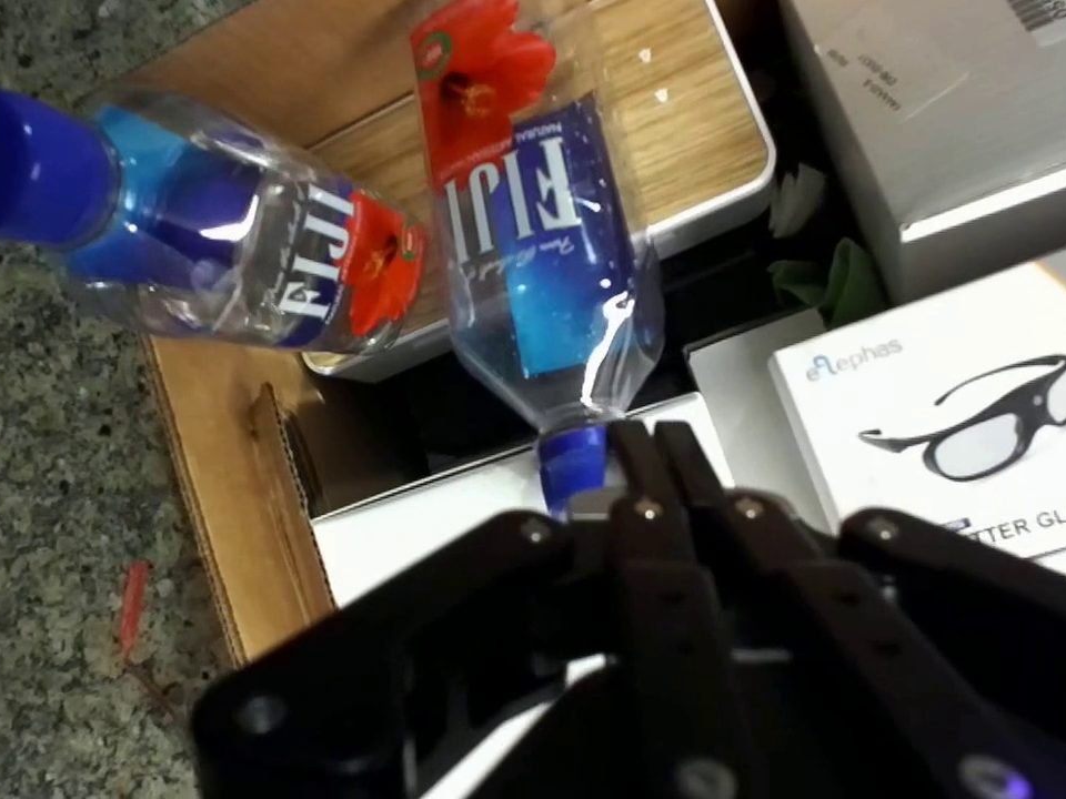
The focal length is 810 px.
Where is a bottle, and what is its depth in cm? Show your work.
Position in the image: (219, 242)
Edge pixels: (124, 325), (218, 113)
Size in pixels = √((218 - 124)² + (325 - 113)²) = 232 px
True size ≈ 6.3 cm
Distance = focal length × true size / size in pixels = 810 × 6.3 / 232 = 22.0 cm
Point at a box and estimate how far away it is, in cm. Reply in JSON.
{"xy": [988, 414], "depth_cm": 23.2}
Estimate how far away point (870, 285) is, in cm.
30.9
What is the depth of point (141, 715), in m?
0.41
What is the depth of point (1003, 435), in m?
0.23
